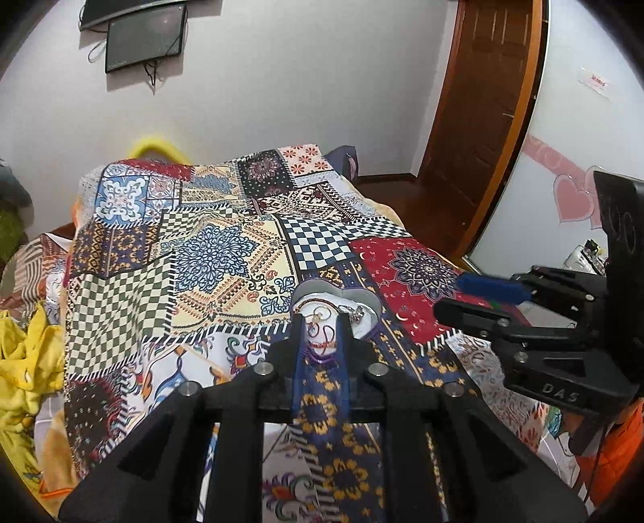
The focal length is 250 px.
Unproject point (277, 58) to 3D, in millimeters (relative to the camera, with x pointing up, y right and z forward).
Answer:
(1082, -243, 991)

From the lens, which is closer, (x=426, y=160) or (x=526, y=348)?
(x=526, y=348)

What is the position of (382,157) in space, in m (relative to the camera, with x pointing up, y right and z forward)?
(0.829, 0.487, 1.856)

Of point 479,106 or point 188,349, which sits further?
point 479,106

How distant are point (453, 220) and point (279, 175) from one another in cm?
156.9

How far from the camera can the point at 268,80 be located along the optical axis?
1063 millimetres

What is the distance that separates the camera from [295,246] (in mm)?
360

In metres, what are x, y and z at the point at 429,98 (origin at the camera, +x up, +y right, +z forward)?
(1.356, 0.899, 1.624)

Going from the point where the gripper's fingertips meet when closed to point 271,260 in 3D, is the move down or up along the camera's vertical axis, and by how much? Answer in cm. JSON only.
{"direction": "up", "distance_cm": 3.4}

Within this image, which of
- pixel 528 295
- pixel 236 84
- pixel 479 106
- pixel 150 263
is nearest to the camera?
pixel 528 295

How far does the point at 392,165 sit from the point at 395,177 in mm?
141

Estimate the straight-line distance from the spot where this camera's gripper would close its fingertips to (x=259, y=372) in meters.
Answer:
0.06

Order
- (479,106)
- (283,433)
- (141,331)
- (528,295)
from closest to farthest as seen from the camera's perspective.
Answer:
(528,295)
(283,433)
(141,331)
(479,106)

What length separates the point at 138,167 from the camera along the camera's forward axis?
0.47 m

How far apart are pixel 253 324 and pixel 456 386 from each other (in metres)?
0.24

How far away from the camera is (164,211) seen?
45.3 centimetres

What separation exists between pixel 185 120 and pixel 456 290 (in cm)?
136.2

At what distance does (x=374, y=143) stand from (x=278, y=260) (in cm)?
169.8

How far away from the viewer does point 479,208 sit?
3.439 ft

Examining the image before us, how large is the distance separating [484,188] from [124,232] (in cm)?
189.2

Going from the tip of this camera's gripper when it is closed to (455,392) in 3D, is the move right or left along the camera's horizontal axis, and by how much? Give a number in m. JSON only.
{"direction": "right", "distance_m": 0.042}

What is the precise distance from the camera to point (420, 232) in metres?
1.60

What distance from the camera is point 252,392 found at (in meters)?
0.07

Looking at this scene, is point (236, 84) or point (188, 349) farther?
point (236, 84)

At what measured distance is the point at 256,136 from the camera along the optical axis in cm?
126.4

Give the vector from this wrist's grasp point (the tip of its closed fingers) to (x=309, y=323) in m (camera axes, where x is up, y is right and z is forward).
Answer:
(-0.034, -0.014, 0.126)

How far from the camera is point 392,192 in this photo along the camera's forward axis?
196.0cm
